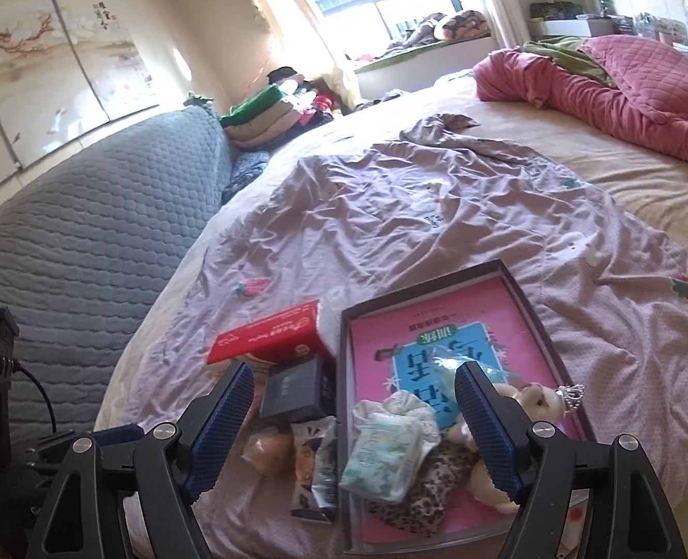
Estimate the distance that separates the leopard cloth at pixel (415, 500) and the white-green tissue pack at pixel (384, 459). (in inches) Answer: 2.0 inches
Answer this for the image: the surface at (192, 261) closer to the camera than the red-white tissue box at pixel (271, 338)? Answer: No
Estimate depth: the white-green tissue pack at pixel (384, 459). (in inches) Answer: 8.7 inches
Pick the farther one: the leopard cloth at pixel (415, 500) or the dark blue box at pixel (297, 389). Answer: The dark blue box
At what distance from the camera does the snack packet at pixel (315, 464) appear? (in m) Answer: 0.271 metres
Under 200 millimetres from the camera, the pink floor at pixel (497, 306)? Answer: No
